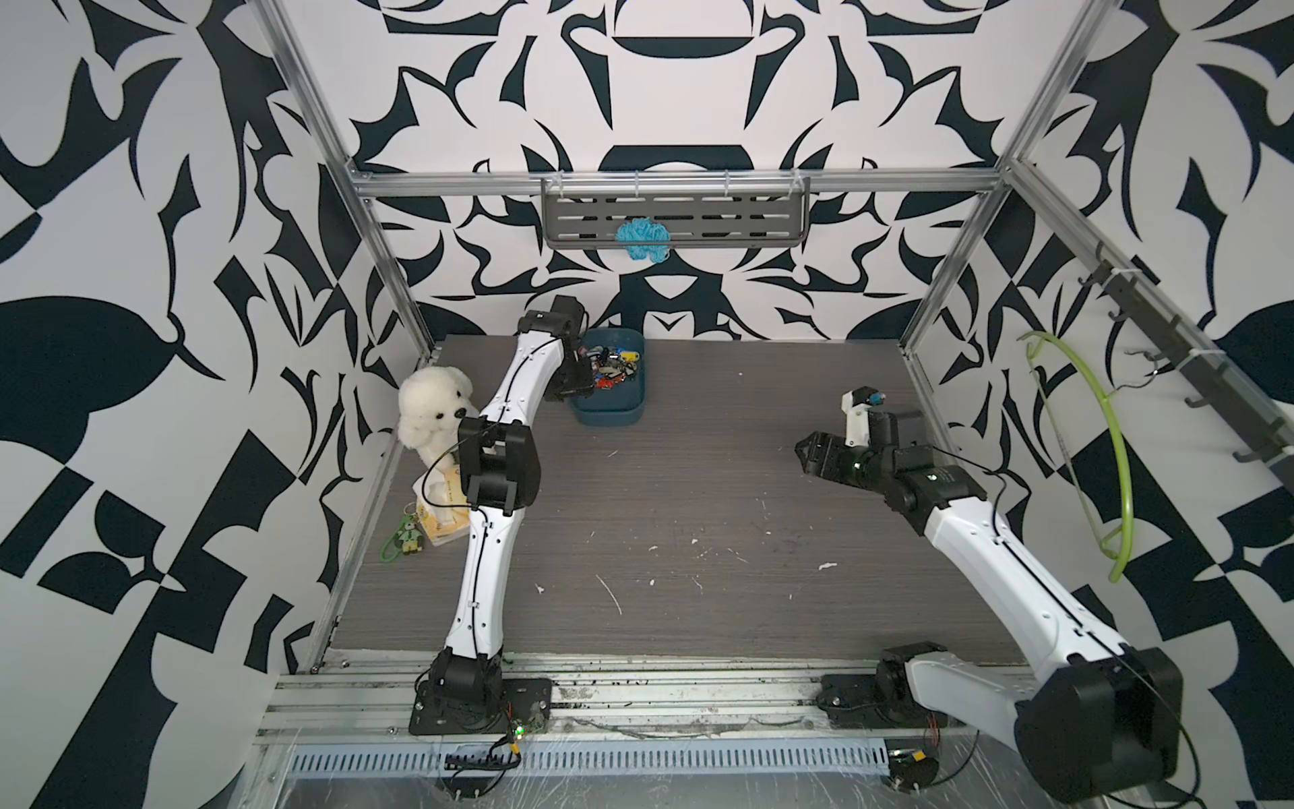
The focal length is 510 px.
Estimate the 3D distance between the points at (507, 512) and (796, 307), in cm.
83.2
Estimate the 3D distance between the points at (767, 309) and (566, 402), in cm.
52.5
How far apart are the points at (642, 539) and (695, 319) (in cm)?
54.7
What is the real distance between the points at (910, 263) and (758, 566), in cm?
73.0
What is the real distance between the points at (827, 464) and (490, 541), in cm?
47.8
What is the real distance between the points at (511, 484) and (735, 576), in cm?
44.8
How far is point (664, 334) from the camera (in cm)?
124.5
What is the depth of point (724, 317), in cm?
122.0
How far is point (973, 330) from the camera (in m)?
1.050
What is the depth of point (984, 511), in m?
0.540
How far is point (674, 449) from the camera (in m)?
1.037
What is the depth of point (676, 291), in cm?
116.7
